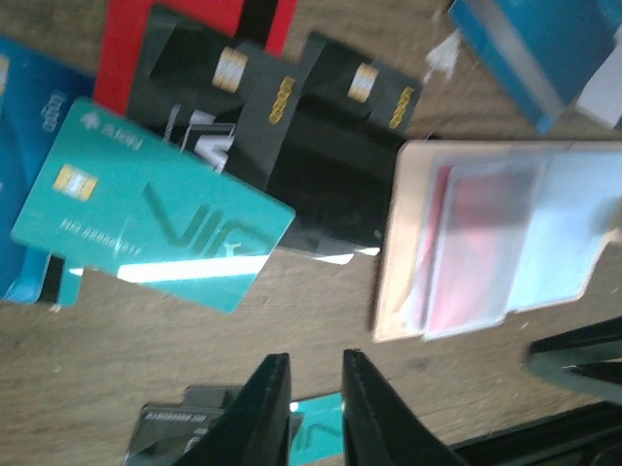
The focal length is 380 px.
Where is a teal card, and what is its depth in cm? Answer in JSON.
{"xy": [123, 204], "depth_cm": 13.5}
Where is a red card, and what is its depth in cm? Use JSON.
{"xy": [262, 21], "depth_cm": 12.8}
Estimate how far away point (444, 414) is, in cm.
26.2
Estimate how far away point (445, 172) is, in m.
0.173
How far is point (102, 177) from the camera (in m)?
0.129
